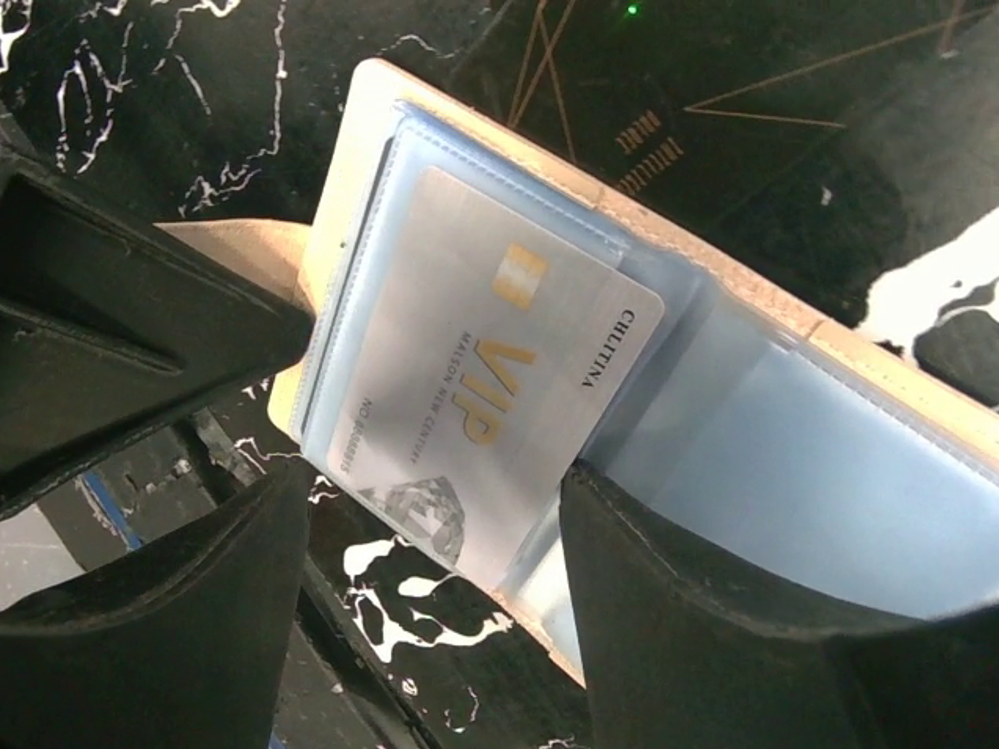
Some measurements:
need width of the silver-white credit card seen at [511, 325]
0.055m
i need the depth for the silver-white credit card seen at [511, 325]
0.137m
